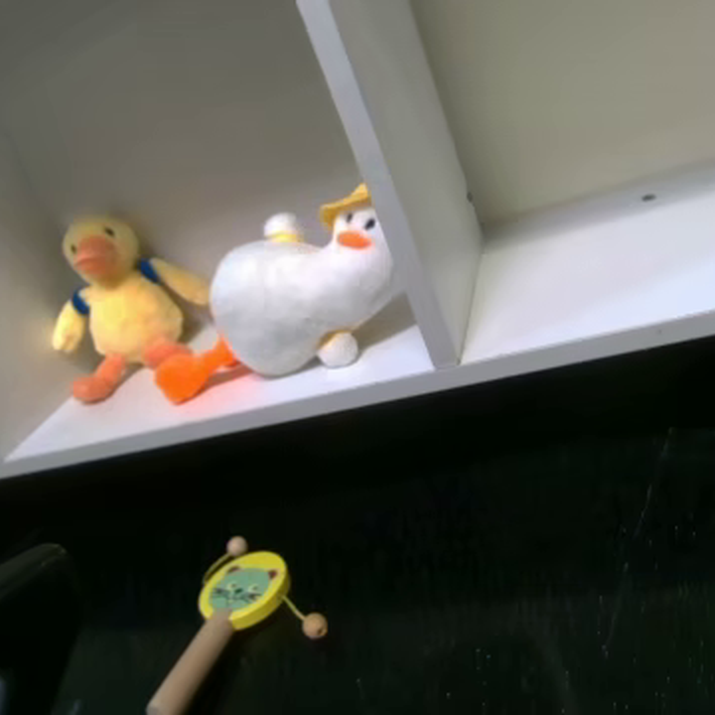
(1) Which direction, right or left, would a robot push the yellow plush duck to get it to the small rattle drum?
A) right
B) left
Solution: A)
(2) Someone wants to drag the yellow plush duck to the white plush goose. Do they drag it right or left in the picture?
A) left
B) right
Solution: B)
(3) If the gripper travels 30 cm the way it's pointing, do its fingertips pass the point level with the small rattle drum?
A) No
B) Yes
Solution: B)
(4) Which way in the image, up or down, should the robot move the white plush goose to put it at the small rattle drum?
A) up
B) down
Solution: B)
